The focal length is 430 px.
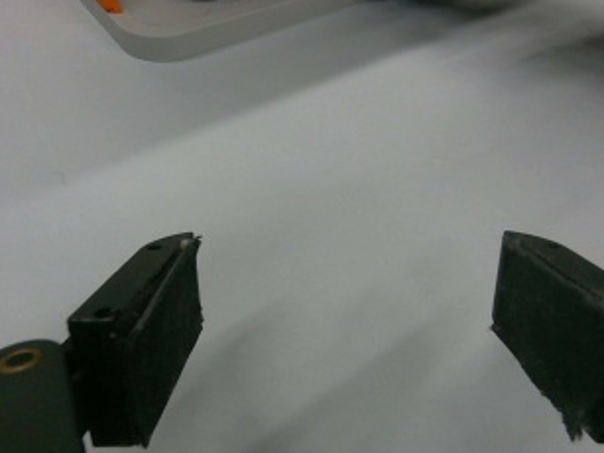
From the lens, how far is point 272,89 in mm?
187

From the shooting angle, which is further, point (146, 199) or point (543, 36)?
point (543, 36)

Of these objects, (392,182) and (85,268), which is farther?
(392,182)

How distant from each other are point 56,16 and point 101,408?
21.8 cm

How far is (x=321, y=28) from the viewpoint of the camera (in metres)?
0.220

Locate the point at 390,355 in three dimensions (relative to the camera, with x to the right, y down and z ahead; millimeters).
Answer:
(25, 36, 119)

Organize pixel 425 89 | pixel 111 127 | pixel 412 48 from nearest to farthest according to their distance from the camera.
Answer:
1. pixel 111 127
2. pixel 425 89
3. pixel 412 48

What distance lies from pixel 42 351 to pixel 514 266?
0.086 meters

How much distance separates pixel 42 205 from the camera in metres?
0.144

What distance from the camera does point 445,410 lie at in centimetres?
11.1

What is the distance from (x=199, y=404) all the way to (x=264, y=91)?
5.11 inches

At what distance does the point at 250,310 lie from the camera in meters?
0.125

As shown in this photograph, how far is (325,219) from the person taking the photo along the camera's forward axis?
0.146 m

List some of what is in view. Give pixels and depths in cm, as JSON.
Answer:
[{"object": "white paper", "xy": [351, 138], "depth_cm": 17.1}]

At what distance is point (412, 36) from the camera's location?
0.221 metres

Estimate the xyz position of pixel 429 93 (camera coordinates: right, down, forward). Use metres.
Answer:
(0.058, -0.060, 0.192)

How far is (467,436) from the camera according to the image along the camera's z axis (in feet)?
0.353
